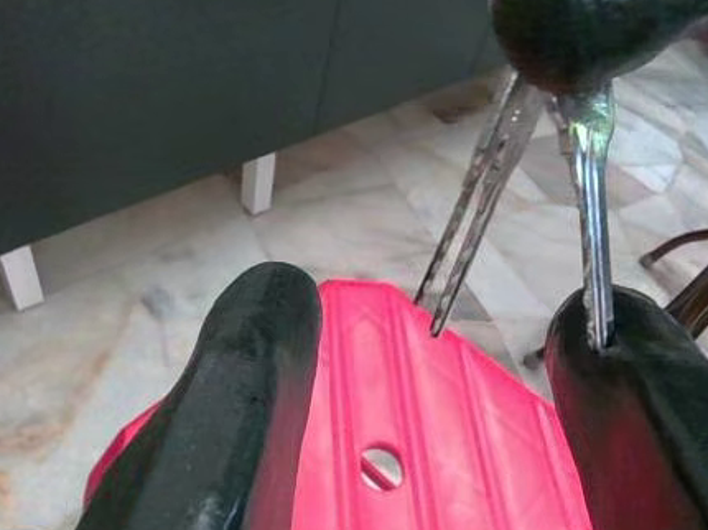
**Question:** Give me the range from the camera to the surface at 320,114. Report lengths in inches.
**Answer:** The surface at 320,114 sits about 37.6 inches away.

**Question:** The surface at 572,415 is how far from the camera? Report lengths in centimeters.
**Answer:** The depth is 8.9 centimeters.

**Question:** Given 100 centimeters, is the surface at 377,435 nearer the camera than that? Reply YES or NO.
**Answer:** YES

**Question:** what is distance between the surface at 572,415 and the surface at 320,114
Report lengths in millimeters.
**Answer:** Straight line: 899 millimeters.

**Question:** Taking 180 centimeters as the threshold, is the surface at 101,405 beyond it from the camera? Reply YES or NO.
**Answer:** NO

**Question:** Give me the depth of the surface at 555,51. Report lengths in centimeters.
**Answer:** It's roughly 6.5 centimeters from the lens.

